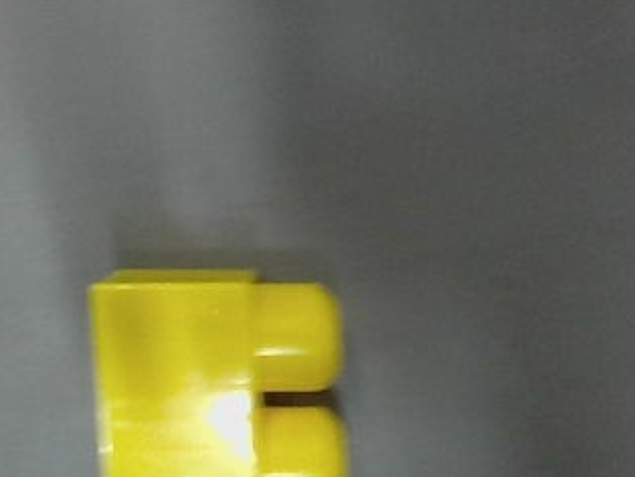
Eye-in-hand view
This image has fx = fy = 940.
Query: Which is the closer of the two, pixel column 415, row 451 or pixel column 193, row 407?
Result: pixel column 193, row 407
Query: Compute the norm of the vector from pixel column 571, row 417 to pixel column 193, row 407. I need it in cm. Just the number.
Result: 10.0
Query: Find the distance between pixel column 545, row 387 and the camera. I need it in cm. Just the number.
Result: 24.6
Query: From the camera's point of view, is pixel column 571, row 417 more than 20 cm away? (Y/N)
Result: Y
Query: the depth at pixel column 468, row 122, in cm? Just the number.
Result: 24.1
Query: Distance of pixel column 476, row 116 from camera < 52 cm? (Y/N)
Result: Y
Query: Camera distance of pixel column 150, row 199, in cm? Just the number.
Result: 24.2
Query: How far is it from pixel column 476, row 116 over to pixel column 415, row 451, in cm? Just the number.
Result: 8.9
